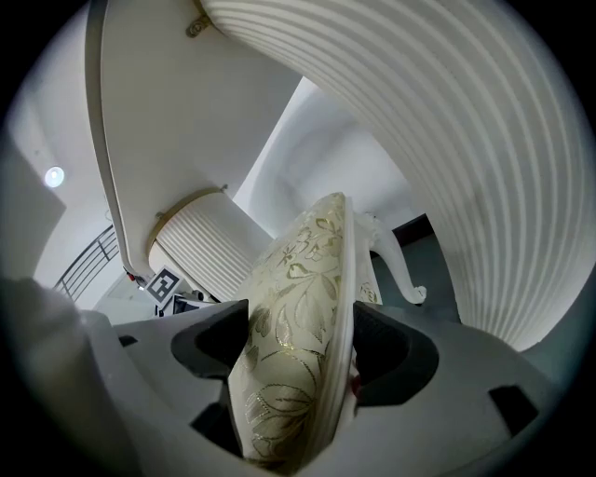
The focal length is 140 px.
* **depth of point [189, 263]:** 12 in
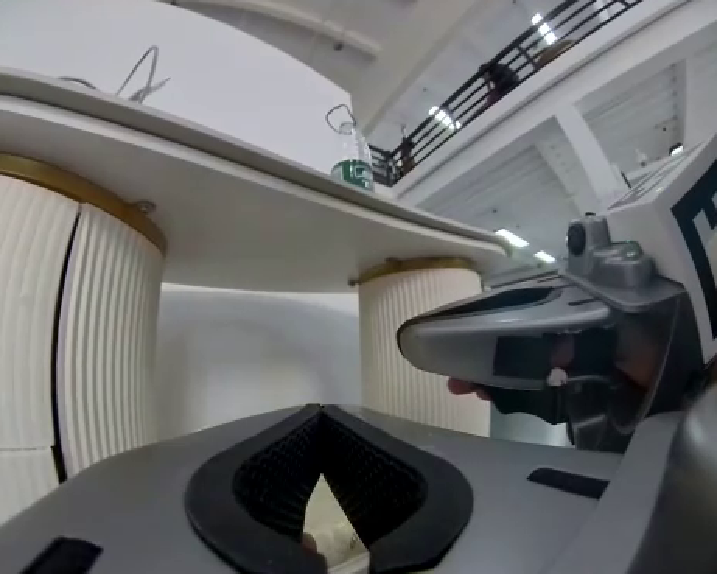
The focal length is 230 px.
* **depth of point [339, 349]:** 32 in
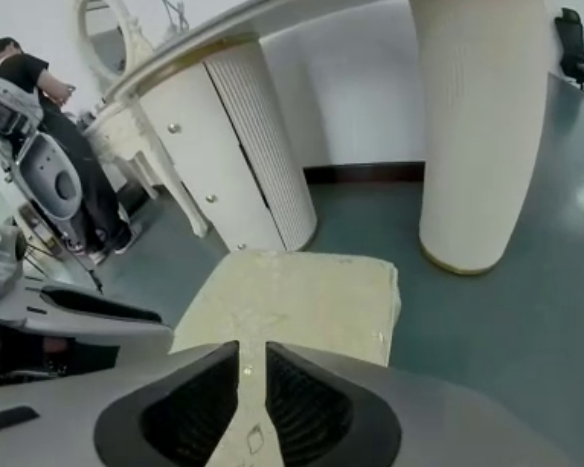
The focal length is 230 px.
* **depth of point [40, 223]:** 49 in
